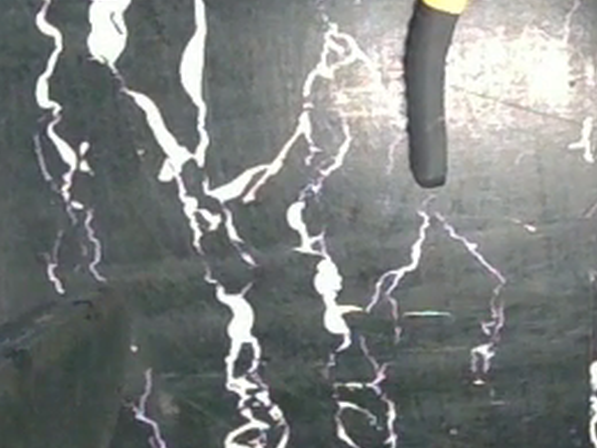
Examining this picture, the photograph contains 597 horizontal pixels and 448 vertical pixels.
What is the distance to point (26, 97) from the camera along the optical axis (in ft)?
1.074

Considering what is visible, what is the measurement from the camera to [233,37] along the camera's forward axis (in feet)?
1.045

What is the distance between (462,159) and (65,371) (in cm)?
22.1

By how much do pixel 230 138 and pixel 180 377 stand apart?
92 mm

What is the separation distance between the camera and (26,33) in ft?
1.048

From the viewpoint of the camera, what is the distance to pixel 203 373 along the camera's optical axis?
0.364m

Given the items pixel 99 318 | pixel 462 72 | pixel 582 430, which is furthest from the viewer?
pixel 582 430

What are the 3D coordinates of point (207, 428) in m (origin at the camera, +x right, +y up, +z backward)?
(-0.032, -0.074, -0.373)

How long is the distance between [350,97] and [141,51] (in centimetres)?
6.7

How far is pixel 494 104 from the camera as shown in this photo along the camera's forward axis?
1.064 feet

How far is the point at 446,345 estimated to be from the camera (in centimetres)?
35.8

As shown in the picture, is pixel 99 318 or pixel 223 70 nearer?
pixel 99 318

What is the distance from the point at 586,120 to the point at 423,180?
0.193ft

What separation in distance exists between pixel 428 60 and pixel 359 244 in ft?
0.226

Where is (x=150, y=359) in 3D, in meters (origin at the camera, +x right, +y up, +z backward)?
(-0.051, -0.048, -0.362)

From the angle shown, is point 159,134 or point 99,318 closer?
point 99,318

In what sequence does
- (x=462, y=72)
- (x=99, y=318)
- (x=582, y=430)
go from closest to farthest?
(x=99, y=318) < (x=462, y=72) < (x=582, y=430)

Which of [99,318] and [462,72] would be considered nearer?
[99,318]

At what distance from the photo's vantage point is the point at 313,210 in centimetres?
34.0

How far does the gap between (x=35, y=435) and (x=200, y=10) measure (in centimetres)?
21.4

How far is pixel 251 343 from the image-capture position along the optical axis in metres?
0.359

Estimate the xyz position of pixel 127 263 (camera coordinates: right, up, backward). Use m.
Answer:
(-0.056, -0.013, -0.348)

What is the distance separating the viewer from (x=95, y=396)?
0.143 meters
